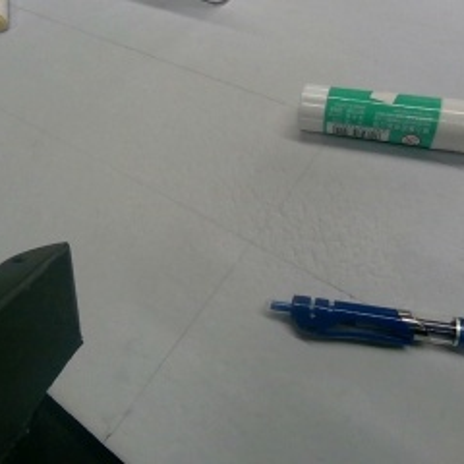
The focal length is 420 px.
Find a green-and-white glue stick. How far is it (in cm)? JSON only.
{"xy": [395, 118], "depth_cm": 21.7}
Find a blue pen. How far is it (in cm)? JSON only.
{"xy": [356, 319], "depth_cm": 17.8}
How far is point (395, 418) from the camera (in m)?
0.164
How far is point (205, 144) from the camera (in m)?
0.252
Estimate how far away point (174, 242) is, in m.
0.219
